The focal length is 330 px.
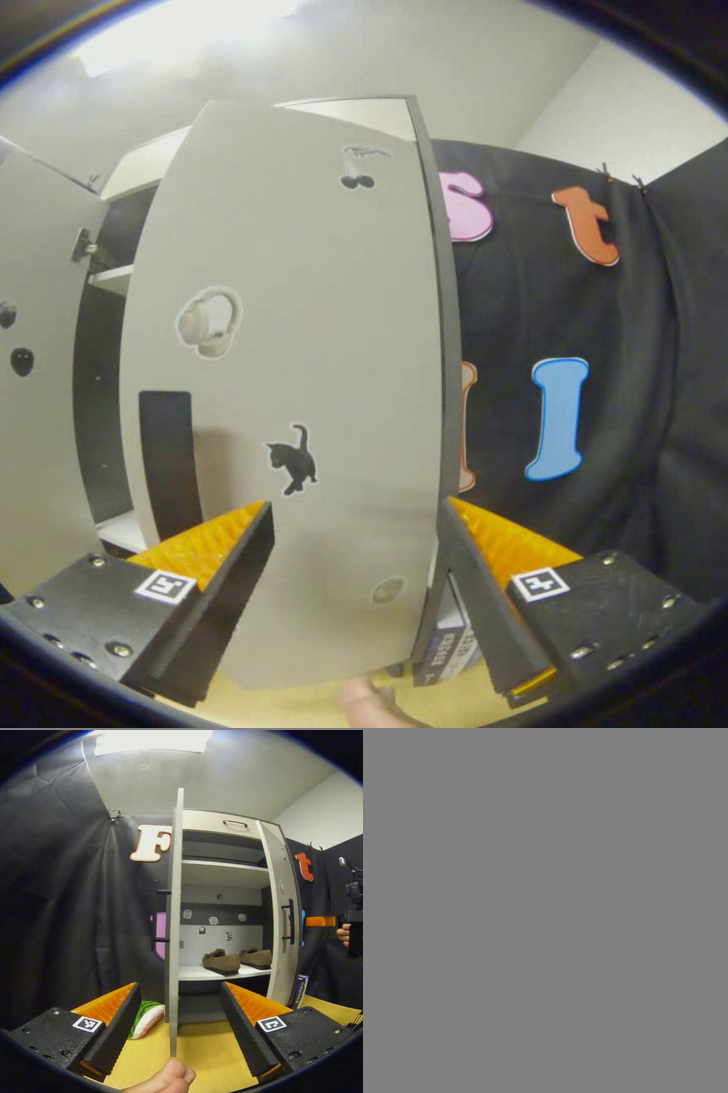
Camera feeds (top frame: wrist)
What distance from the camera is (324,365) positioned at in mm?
253

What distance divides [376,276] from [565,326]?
570 mm

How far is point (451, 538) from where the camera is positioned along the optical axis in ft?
0.39

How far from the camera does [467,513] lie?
0.13 meters

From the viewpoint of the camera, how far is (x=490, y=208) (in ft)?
2.10

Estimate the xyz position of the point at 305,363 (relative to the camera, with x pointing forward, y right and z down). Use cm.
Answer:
(24.7, -4.5, -0.1)

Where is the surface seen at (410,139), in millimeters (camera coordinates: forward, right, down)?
(315, 61, -326)

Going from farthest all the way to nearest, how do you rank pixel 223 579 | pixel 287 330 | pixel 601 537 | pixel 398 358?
pixel 601 537, pixel 398 358, pixel 287 330, pixel 223 579

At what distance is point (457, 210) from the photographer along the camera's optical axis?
644 millimetres

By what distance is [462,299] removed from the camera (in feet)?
2.10

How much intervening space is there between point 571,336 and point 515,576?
2.369 feet

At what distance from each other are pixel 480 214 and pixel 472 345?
1.161ft

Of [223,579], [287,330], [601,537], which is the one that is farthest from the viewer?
[601,537]

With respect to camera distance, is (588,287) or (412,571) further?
(588,287)

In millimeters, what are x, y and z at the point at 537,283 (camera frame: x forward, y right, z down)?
(634, 391, -207)

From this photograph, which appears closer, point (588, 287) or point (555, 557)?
point (555, 557)

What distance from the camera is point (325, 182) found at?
261 mm

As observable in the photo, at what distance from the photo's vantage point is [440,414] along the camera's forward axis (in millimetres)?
288

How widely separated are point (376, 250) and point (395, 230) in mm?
36

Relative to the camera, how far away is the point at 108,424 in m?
0.40

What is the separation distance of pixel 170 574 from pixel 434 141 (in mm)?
993

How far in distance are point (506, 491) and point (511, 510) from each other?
62 millimetres

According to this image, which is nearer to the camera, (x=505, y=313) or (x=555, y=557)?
(x=555, y=557)
